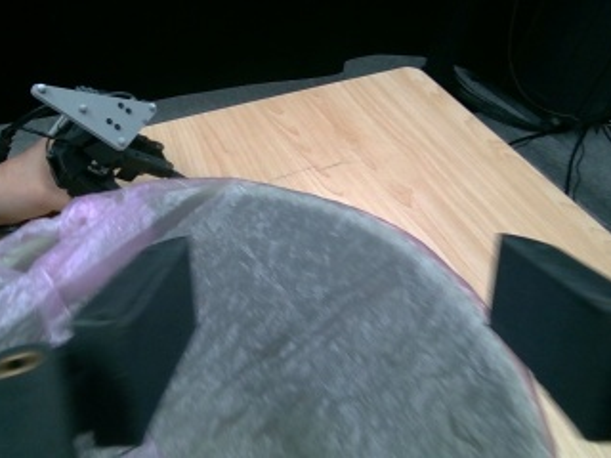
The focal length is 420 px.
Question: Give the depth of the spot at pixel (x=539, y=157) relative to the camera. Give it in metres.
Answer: Roughly 1.535 m from the viewpoint.

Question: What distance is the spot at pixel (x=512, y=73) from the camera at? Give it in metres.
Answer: Maybe 1.531 m.

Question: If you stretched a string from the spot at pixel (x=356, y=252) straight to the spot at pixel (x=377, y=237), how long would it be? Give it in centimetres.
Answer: Best guess: 1.2 cm.

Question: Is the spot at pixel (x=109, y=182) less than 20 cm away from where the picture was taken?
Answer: no

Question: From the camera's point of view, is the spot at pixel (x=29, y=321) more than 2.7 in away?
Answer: yes

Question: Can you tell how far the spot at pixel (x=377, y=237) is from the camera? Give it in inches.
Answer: Approximately 7.1 in.

